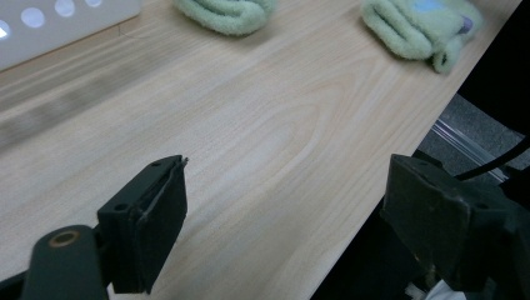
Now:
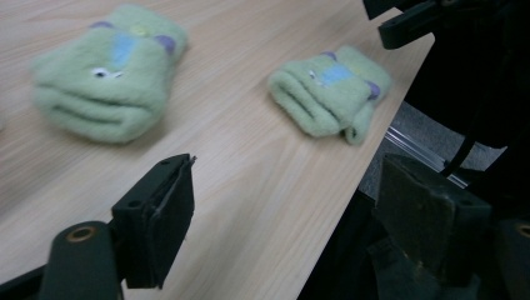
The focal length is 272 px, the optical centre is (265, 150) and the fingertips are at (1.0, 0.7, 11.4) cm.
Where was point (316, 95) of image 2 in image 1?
[411, 17]
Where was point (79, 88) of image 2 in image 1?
out of view
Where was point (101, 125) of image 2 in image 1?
[222, 15]
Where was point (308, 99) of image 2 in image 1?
[402, 21]
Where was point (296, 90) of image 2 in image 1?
[390, 12]
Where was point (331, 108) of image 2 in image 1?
[426, 29]
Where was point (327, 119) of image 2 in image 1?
[421, 39]
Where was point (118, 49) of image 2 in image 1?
out of view
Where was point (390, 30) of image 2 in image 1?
out of view
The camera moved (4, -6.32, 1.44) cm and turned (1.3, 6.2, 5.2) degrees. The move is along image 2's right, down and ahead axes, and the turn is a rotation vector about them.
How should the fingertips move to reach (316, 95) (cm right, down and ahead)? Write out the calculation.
In image 1: (411, 17)
Lens distortion: small
Without the rotation = (411, 17) rotated by (-1.3, -6.2, -5.2) degrees = (362, 20)
Shift in y = 20 − 95 = -75 px
Pixels from centre = 20 − 150 = -130 px
Depth = (focal length × move down − pixels from centre × move ahead) ÷ shift = (272 × (-6.32) − (-130) × 1.44) ÷ (-75) = (-1719.04 − (-187.2)) ÷ (-75) = -1531.84 ÷ (-75) = 20.4 cm
Right of the camera = (x − centre x) × depth ÷ focal length = (316 − 265) × 20.4 ÷ 272 = 3.8 cm
Down from the camera = (y − centre y) × depth ÷ focal length = (95 − 150) × 20.4 ÷ 272 = -4.1 cm
From the fingertips = (right, down, depth) − fingertips = (3.8, -4.1, 20.4) − (1.0, 0.7, 11.4) = (2.8, -4.8, 9.0) cm
Would the fingertips close on that exact spot? no
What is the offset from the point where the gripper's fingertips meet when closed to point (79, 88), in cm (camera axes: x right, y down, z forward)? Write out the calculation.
In image 1: out of view, so can't triangulate
Estimated depth ≈ 15.1 cm
Right of the camera = (x − centre x) × depth ÷ focal length = (79 − 265) × 15.1 ÷ 272 = -10.3 cm
Down from the camera = (y − centre y) × depth ÷ focal length = (88 − 150) × 15.1 ÷ 272 = -3.4 cm
From the fingertips = (right, down, depth) − fingertips = (-10.3, -3.4, 15.1) − (1.0, 0.7, 11.4) = (-11.3, -4.1, 3.7) cm
Would the fingertips close on that exact spot? no
